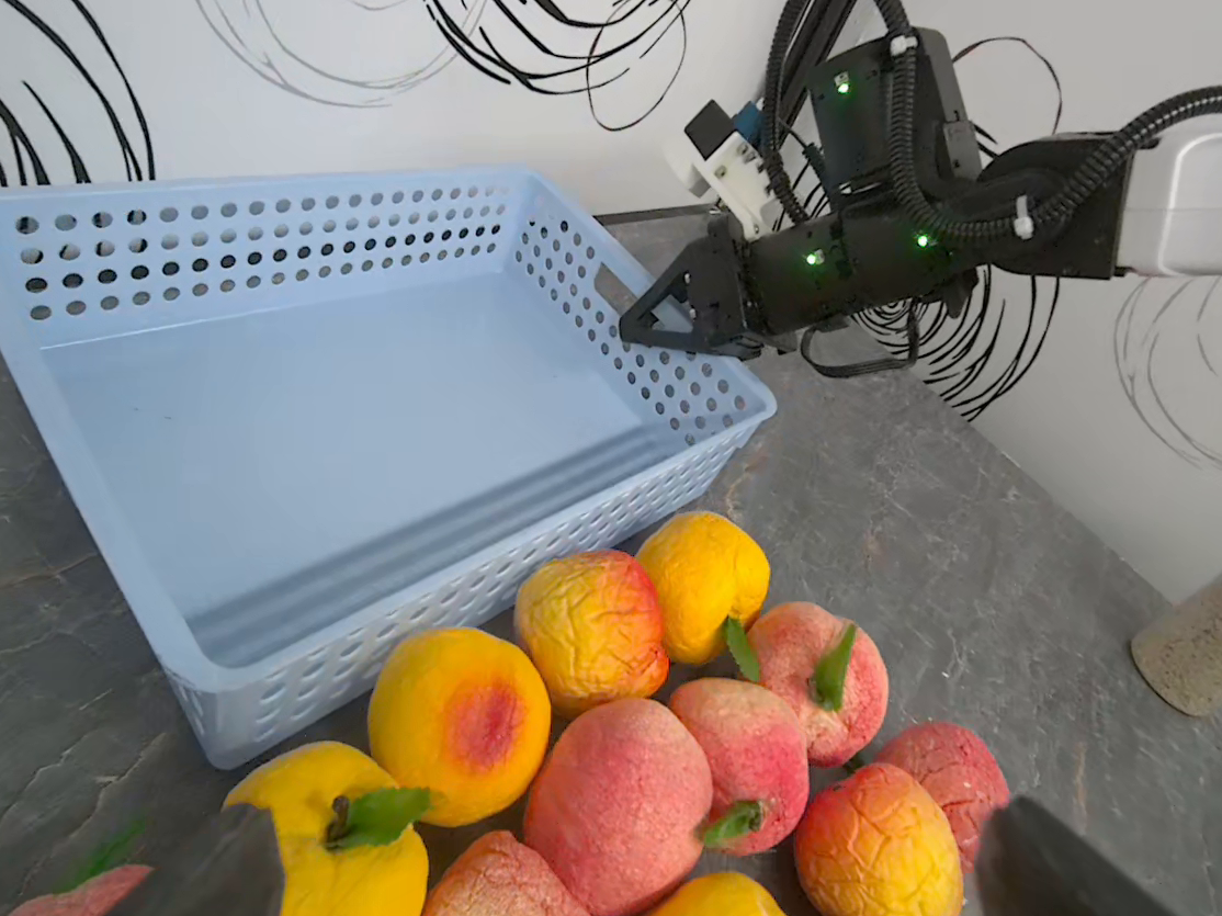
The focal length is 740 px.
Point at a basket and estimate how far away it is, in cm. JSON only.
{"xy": [342, 400], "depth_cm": 42.6}
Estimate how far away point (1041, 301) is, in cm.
70.5
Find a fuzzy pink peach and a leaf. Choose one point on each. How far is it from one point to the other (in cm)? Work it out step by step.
Fuzzy pink peach: at (621, 794), depth ≈ 27.3 cm
Leaf: at (372, 822), depth ≈ 23.0 cm
Difference in the image plane ≈ 7.8 cm
Depth difference = 27.3 - 23.0 = 4.3 cm
Straight-line distance = sqrt(difference in the image plane^2 + depth difference^2) = sqrt(7.8^2 + 4.3^2) = 8.9 cm
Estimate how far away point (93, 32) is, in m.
0.394
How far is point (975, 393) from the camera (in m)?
0.765
